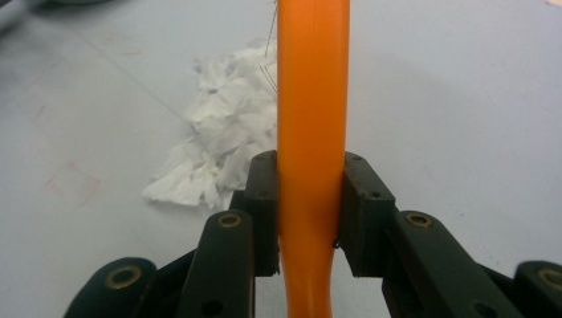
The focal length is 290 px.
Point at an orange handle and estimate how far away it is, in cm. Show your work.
Location: (313, 48)
Edge pixels: (279, 159), (343, 159)
Apparent span = 343 − 279 = 64 px
Real span ≈ 2.0 cm
Distance = focal length × real span ÷ apparent span = 290 × 2.0 ÷ 64 = 9.1 cm
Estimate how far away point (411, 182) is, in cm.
21.2
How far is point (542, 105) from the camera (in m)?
0.23
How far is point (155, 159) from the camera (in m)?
0.24
